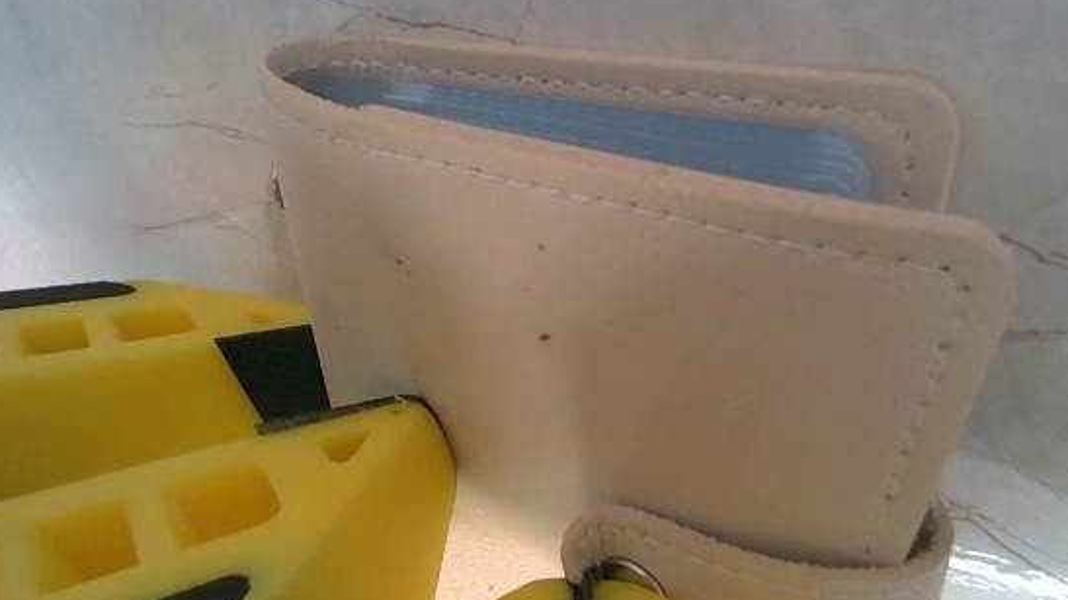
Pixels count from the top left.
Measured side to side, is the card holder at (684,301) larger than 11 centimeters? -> Nope.
